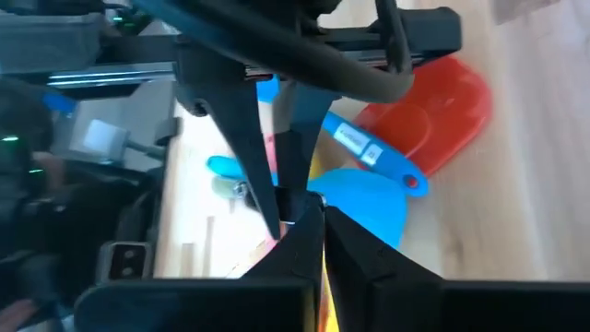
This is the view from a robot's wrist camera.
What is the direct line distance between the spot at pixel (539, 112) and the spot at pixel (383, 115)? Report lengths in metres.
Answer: 0.080
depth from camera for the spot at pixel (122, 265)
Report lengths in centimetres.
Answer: 33.3
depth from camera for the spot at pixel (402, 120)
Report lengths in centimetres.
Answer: 18.6
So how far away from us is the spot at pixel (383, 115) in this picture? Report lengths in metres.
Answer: 0.196
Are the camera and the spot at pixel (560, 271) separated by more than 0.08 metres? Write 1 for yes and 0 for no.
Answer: 1
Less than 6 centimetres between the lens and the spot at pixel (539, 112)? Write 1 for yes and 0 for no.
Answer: 0
